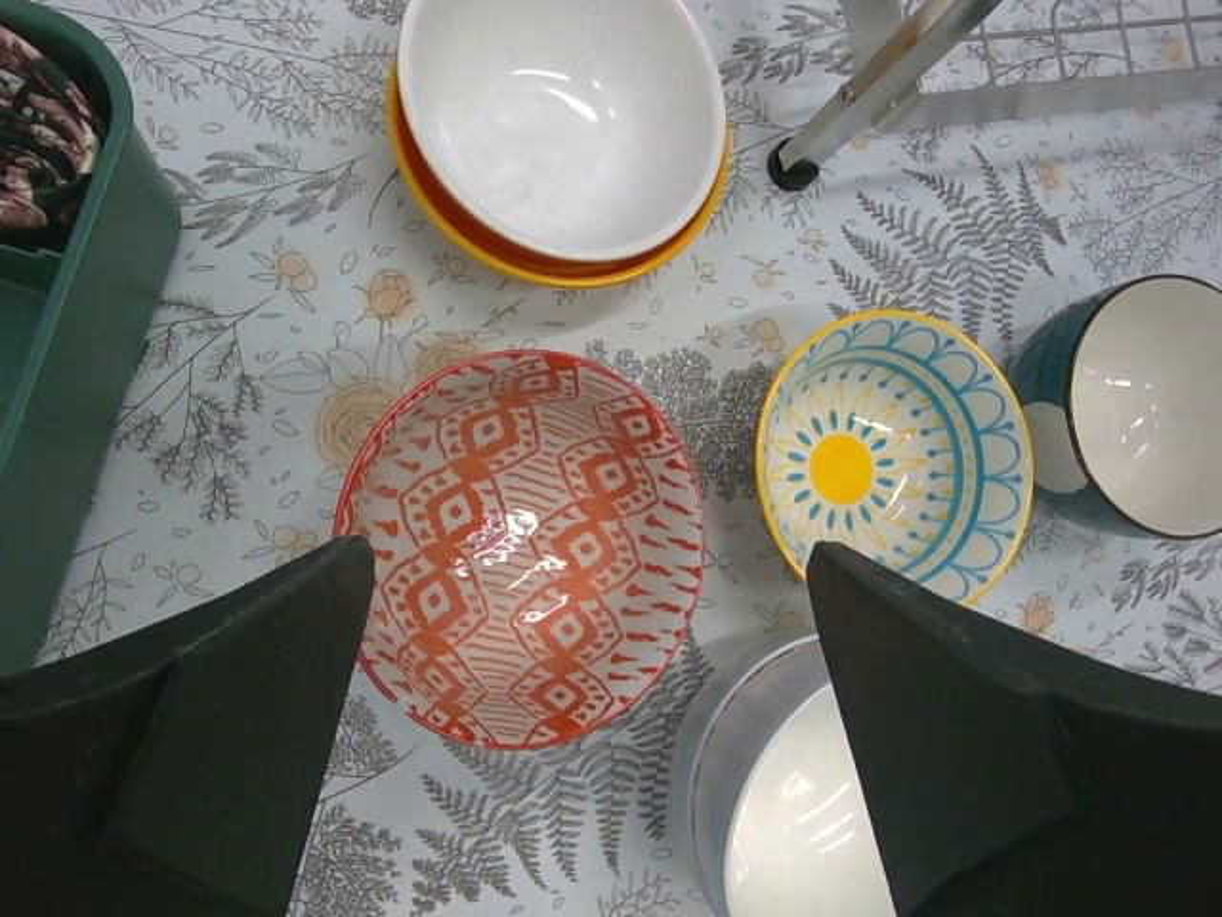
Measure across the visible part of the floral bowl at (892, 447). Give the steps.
Physical size ≈ 11.1 cm
Edges: (761, 427), (1032, 473)
Apparent size = √((1032 − 761)² + (473 − 427)²) = 275 px
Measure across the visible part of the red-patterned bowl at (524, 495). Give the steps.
Physical size ≈ 11.6 cm
Edges: (485, 355), (563, 739)
Apparent size = √((563 − 485)² + (739 − 355)²) = 392 px
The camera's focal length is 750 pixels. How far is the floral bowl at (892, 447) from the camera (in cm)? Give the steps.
Depth = focal length × physical size ÷ apparent size = 750 × 11.1 ÷ 275 = 30.3 cm
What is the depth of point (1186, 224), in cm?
39.8
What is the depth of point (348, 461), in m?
0.294
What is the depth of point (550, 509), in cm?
26.9
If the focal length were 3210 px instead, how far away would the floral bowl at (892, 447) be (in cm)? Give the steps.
Depth = focal length × physical size ÷ apparent size = 3210 × 11.1 ÷ 275 = 129.6 cm
